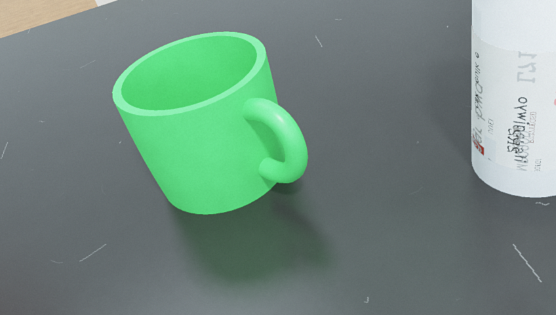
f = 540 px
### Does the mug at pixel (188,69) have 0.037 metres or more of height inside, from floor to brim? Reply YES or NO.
YES.

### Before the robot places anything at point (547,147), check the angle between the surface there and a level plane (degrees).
Approx. 90°.

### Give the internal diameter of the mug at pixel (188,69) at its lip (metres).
Approx. 0.067 metres.

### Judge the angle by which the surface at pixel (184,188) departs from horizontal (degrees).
Approx. 86°.

